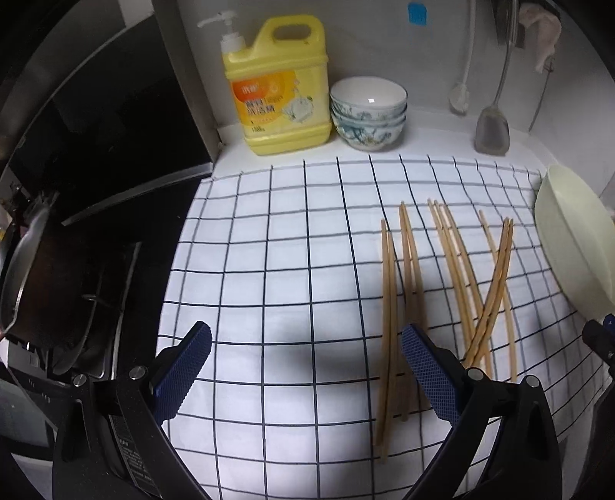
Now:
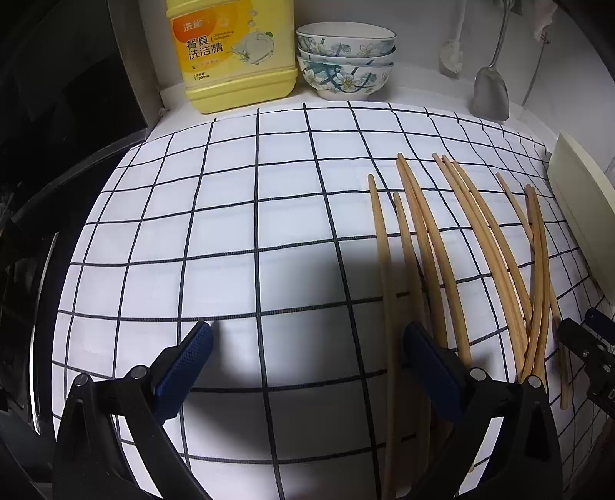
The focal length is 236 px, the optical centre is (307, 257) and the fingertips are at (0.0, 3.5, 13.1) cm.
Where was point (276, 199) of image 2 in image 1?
[318, 236]
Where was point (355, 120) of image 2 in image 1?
[373, 173]
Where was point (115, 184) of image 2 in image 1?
[199, 213]
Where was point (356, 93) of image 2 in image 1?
[376, 146]
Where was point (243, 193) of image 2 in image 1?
[298, 230]
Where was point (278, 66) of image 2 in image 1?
[317, 123]
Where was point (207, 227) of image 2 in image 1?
[276, 252]
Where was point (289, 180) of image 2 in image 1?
[327, 223]
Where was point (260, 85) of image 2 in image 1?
[303, 137]
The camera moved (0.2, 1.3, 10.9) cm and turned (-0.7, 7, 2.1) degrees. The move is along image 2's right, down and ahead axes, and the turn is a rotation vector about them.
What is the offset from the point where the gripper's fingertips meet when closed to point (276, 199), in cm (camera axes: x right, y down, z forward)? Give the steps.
In image 1: (318, 236)
Lens distortion: small
Corrected for the turn = (318, 236) rotated by (0.7, -7, -2.1) degrees = (288, 233)
Disparity in y = 233 - 199 = 34 px
Pixels from centre = 233 - 257 = -24 px
Depth = (focal length × move down - pixels from centre × move ahead) / disparity = (236 × 1.3 - (-24) × 10.9) / 34 = (306.8 - (-261.6)) / 34 = 568.4 / 34 = 16.7 cm
Right of the camera = (x - centre x) × depth / focal length = (276 - 307) × 16.7 / 236 = -2.2 cm
Down from the camera = (y - centre y) × depth / focal length = (199 - 257) × 16.7 / 236 = -4.1 cm
From the fingertips = (right, down, depth) - fingertips = (-2.2, -4.1, 16.7) - (0.0, 3.5, 13.1) = (-2.2, -7.6, 3.6) cm
Between the fingers? no
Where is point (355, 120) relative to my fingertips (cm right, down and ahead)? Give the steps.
In image 1: (373, 173)
Lens distortion: too large to triangulate
Estimated depth ≈ 20.1 cm
Right of the camera ≈ 4.7 cm
Down from the camera ≈ -13.4 cm
From the fingertips = (right, down, depth) - fingertips = (4.7, -13.4, 20.1) - (0.0, 3.5, 13.1) = (4.7, -16.9, 7.0) cm
Between the fingers? no
